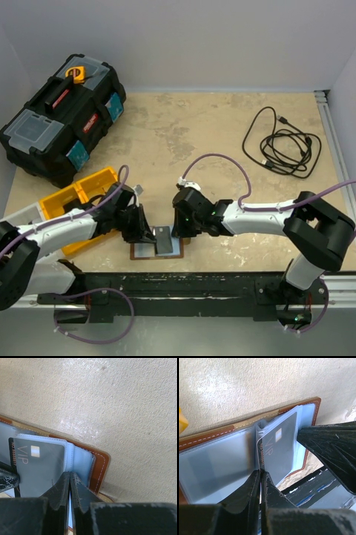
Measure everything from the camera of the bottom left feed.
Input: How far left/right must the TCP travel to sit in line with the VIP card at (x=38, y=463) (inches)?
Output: 1.2 inches to the left
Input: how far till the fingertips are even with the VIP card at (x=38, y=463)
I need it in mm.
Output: 12 millimeters
